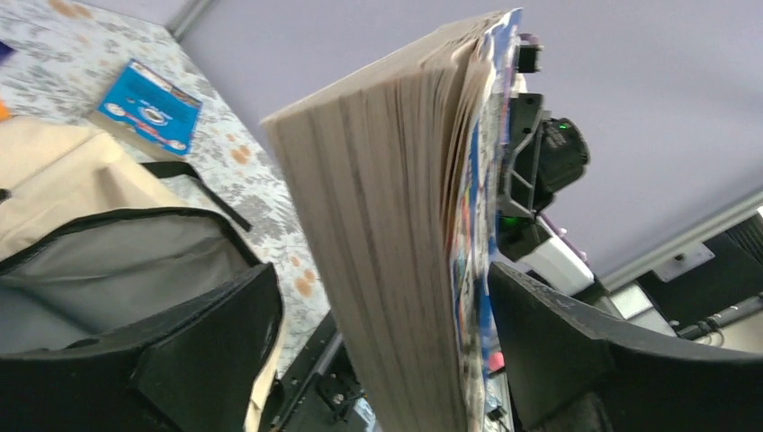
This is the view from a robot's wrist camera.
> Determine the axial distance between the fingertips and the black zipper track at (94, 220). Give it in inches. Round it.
The black zipper track at (94, 220) is 5 inches ahead.
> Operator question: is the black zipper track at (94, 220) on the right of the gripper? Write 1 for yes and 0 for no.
0
